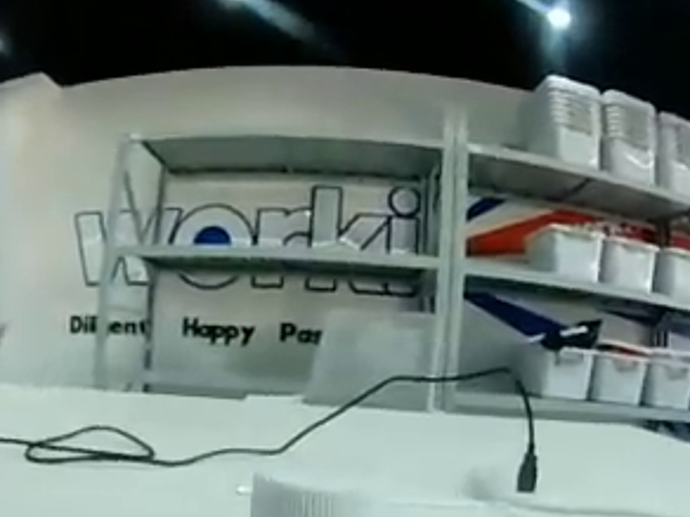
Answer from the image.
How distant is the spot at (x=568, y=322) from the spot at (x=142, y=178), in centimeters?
roughly 244 cm
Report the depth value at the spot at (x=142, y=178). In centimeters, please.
roughly 271 cm
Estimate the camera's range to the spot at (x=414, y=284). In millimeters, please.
roughly 2642 mm
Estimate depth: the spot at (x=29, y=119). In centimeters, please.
roughly 277 cm
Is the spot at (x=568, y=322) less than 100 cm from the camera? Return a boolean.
false
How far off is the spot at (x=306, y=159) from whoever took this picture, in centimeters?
roughly 255 cm
